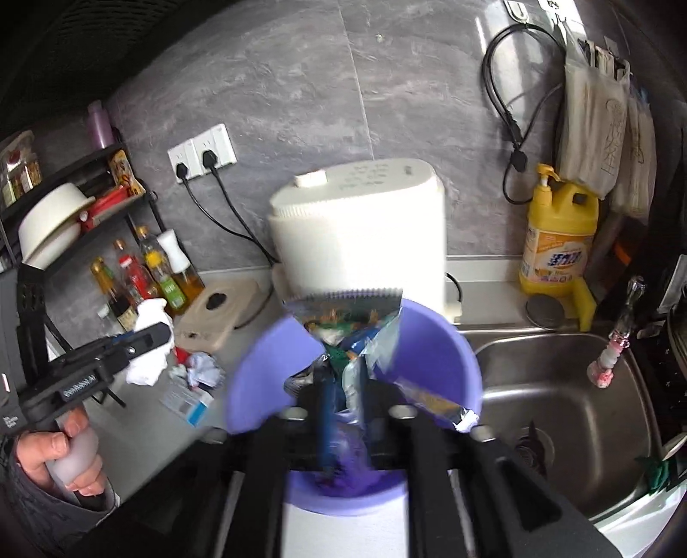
In terms of distance from the camera, does the spot at (306, 168) exceed the spot at (314, 268)? True or false?
True
In terms of distance from the camera, does the spot at (436, 115) exceed the spot at (448, 238)? True or false?
False
In terms of distance from the camera, does the spot at (387, 489) exceed the spot at (522, 373)? True or false?
False
